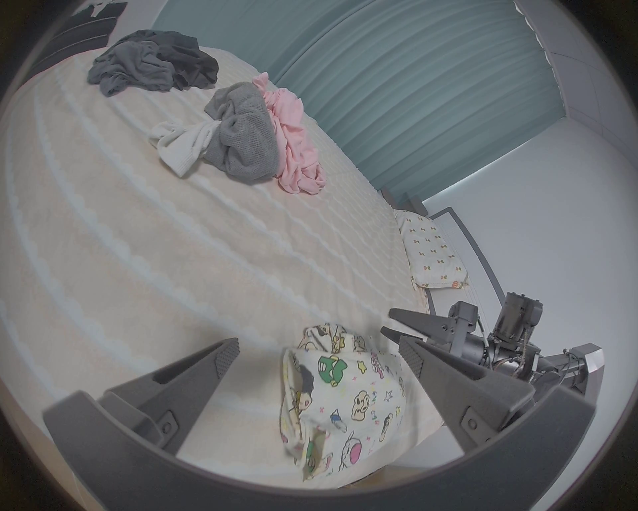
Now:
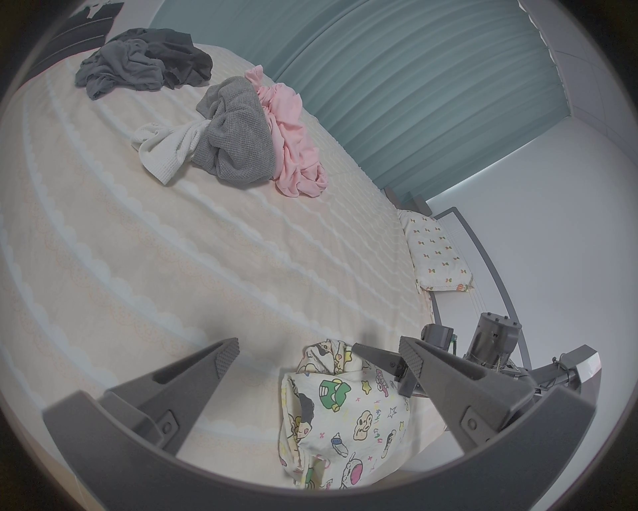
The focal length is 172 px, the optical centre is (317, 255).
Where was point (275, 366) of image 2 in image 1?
[278, 344]
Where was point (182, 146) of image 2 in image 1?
[196, 144]
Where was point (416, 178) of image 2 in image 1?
[412, 179]
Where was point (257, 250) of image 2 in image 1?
[262, 238]
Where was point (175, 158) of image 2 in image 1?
[191, 154]
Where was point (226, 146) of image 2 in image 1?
[236, 145]
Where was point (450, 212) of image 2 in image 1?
[446, 212]
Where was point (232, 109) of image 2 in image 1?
[241, 112]
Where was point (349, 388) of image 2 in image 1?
[345, 366]
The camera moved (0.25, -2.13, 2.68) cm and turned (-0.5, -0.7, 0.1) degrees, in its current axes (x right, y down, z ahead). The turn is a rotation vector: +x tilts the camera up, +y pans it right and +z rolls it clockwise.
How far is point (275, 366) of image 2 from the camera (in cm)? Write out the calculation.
In image 1: (278, 344)
Lens distortion: too large to triangulate
Estimated depth ~ 18.5 cm
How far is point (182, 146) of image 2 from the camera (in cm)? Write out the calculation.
In image 1: (196, 144)
Lens distortion: too large to triangulate
Estimated depth ~ 16.5 cm
